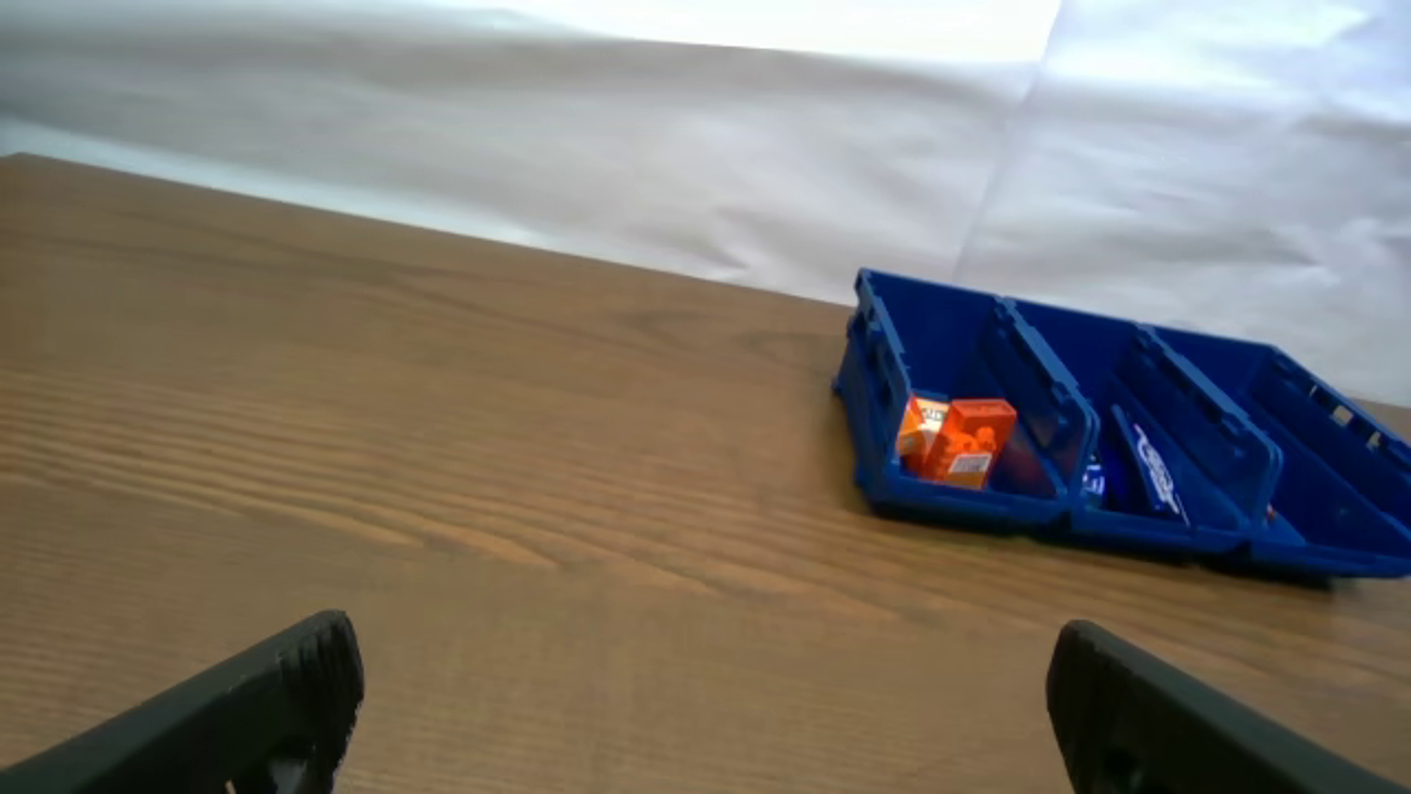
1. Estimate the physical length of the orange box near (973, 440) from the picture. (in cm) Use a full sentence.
The longest measurement of the orange box near (973, 440) is around 5 centimetres.
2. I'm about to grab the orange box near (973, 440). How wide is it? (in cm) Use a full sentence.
The real width of the orange box near (973, 440) is roughly 4 centimetres.
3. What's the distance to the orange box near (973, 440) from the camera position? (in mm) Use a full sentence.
Relative to the camera, the orange box near (973, 440) sits at a depth of 380 millimetres.
